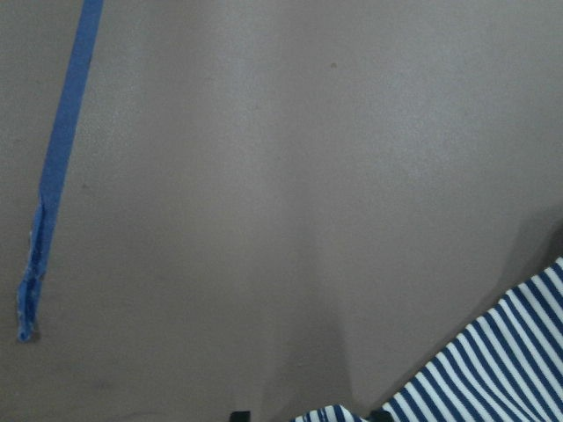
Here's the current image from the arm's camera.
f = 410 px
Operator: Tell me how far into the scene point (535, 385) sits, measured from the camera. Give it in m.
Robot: 0.175 metres
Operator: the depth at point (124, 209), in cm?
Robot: 17.8 centimetres
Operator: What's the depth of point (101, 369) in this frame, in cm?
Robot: 16.1 centimetres
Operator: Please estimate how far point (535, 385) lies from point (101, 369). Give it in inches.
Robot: 7.1 inches
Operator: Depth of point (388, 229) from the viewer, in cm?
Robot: 18.7 centimetres
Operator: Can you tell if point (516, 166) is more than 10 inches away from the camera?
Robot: Nope
